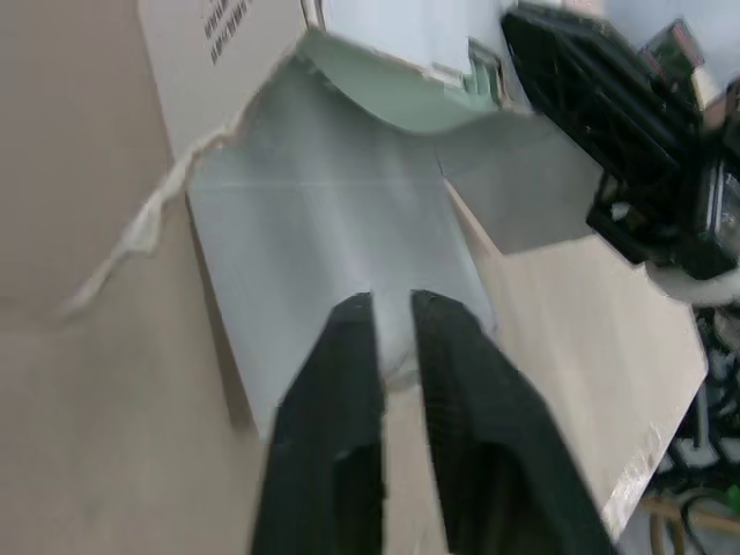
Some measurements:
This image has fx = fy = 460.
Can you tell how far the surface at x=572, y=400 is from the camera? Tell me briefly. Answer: It's roughly 311 millimetres from the lens.
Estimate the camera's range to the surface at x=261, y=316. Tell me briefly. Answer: Roughly 162 millimetres from the viewpoint.
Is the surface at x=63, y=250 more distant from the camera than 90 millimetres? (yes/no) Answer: Yes
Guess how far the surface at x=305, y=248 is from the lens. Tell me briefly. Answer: Somewhere near 182 millimetres.
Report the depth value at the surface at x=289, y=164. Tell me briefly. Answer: Looks like 184 millimetres.
